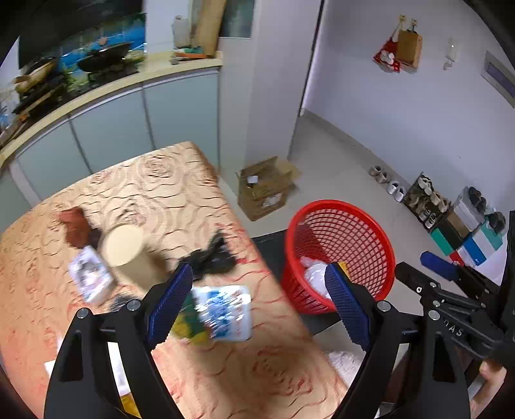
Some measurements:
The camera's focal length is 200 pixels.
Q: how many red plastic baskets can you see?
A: there is one red plastic basket.
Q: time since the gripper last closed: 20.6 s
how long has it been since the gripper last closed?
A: 20.6 s
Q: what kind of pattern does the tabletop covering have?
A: swirly rose-like outlines
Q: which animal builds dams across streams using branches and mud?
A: a beaver
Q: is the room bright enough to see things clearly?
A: yes, the room is well lit and most things are easy to see.
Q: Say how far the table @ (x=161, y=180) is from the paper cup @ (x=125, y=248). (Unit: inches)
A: I get 7.9 inches.
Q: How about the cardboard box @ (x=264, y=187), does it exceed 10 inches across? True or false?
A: true
